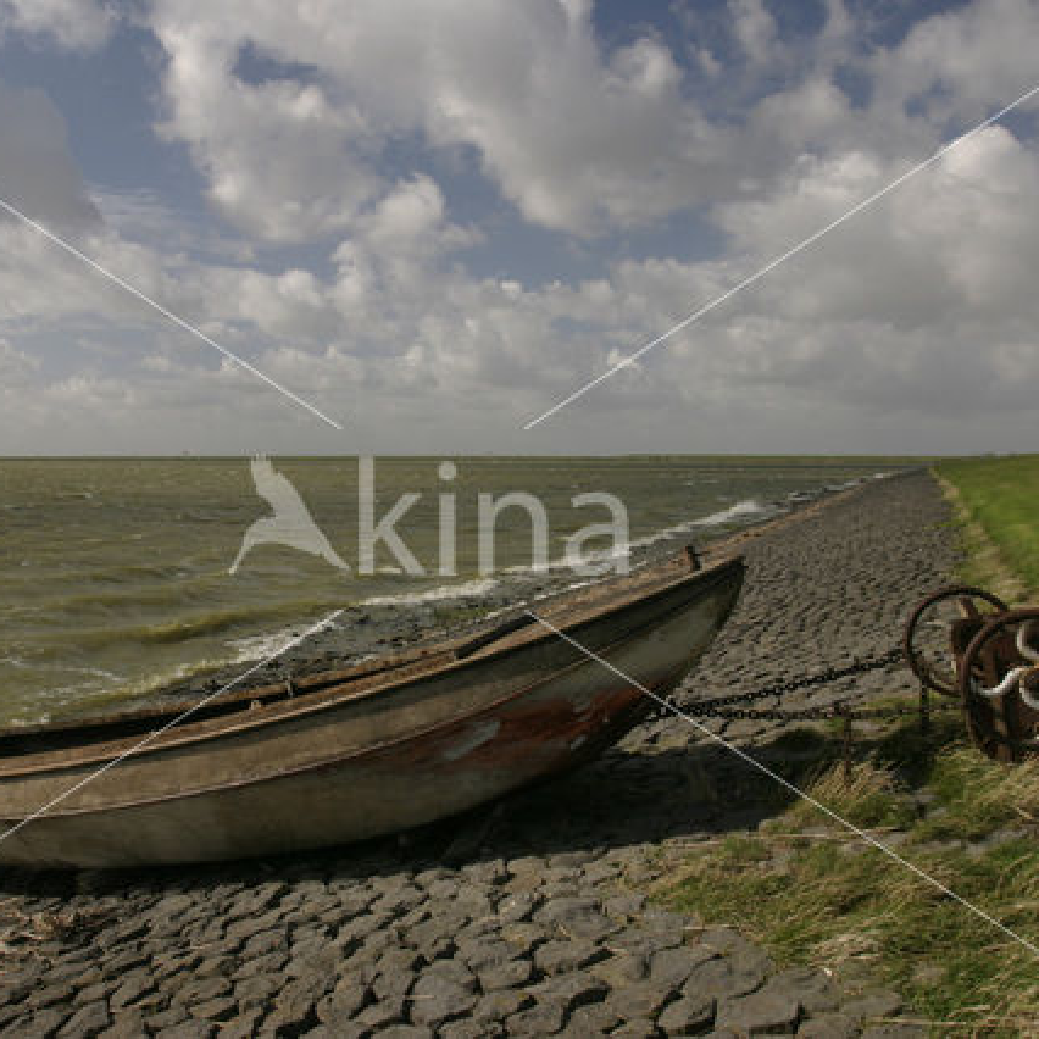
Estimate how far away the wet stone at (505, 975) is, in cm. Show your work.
Edges: (479, 981), (533, 970)
Physical size ≈ 34.7 cm
Apparent size = √((533 - 479)² + (981 - 970)²) = 55 px
Focal length ≈ 850 px
Depth = focal length · physical size / apparent size = 850 · 34.7 / 55 = 536.3 cm
